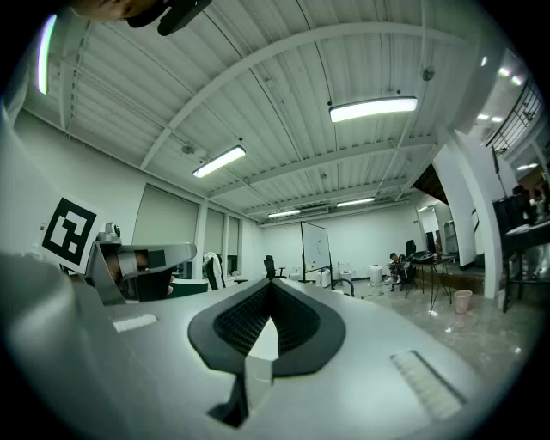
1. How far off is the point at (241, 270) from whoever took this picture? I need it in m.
Seen from the camera, the point at (241, 270) lies at a depth of 4.34 m.
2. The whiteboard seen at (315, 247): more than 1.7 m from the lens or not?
yes
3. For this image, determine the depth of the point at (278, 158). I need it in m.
The distance from the camera to the point at (278, 158) is 2.33 m.
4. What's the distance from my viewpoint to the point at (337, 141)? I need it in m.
By my estimate, the point at (337, 141) is 1.89 m from the camera.
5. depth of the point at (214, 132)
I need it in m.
Relative to the camera, the point at (214, 132) sits at a depth of 1.67 m.
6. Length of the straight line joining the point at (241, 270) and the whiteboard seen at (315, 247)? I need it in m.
distance from the point at (241, 270) to the whiteboard seen at (315, 247) is roughly 3.07 m
